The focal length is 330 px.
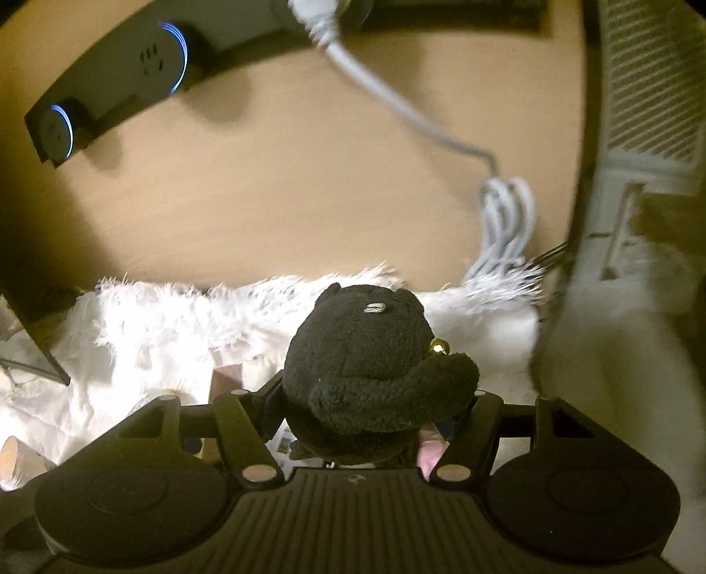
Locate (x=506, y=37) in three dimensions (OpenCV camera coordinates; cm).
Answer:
(10.5, -18.6, 16.1)

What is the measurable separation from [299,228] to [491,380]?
0.732 ft

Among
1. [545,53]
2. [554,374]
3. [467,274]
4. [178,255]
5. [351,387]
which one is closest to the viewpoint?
[351,387]

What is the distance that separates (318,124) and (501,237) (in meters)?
0.159

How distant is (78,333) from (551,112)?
1.946 feet

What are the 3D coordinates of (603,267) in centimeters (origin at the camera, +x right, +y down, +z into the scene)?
(16.8, -2.2, 18.0)

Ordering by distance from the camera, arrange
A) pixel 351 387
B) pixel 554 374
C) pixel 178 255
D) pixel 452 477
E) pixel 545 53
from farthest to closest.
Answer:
pixel 178 255
pixel 554 374
pixel 545 53
pixel 351 387
pixel 452 477

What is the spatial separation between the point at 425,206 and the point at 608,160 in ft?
0.501

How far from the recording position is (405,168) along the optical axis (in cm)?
24.1

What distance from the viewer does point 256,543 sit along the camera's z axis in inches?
1.54

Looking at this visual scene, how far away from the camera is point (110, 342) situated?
331 mm

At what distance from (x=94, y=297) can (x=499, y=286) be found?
470 mm

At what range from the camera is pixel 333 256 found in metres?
0.300

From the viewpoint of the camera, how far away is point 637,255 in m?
0.170

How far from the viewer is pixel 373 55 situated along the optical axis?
0.187 metres

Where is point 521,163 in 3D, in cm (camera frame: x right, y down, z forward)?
(12.8, -10.8, 22.2)

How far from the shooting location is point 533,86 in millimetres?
180

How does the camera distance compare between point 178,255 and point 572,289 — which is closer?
point 572,289

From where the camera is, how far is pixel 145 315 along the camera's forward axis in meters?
0.314

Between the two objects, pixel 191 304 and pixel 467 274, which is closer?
pixel 467 274

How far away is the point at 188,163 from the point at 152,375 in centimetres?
24.5

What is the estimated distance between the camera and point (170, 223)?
0.955 ft

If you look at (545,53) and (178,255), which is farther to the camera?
(178,255)
